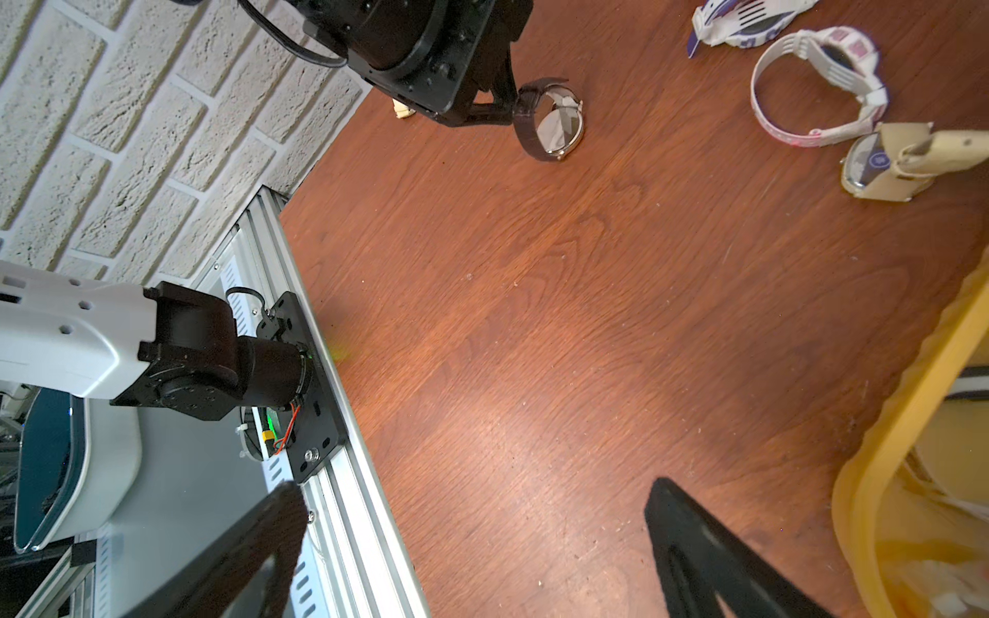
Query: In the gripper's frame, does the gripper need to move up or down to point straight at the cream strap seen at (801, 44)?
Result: up
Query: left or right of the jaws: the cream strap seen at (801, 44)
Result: right
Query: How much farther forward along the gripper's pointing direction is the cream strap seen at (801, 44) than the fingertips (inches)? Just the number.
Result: 7.3
